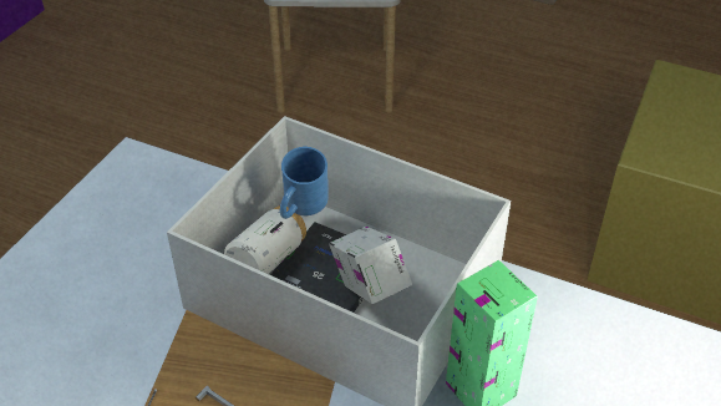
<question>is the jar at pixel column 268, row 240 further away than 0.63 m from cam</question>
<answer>Yes</answer>
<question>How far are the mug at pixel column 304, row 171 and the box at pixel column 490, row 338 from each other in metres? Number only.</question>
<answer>0.45</answer>
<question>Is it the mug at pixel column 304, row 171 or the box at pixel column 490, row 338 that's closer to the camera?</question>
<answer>box</answer>
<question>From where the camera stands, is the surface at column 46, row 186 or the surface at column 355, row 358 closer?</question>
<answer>surface at column 355, row 358</answer>
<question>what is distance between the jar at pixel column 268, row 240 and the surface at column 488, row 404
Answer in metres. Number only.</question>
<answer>0.40</answer>
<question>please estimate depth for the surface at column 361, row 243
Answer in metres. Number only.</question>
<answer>1.28</answer>
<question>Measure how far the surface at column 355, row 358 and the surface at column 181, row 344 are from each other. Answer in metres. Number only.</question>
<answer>0.28</answer>
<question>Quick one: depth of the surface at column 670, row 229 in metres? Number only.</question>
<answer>2.27</answer>
